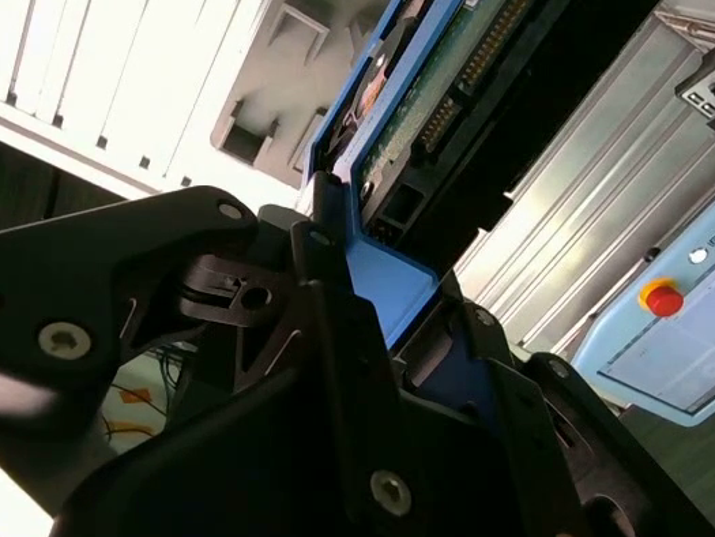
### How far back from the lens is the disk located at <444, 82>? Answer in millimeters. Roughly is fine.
Somewhere near 131 mm.

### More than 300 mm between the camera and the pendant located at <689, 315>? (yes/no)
yes

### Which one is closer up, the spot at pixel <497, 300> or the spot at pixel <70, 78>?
The spot at pixel <70, 78> sits closer.

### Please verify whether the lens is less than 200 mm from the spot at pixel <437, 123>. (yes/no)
yes

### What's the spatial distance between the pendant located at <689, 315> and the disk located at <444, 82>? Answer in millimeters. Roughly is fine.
Approximately 533 mm.

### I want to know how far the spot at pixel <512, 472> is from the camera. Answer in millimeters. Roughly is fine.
Its depth is about 82 mm.

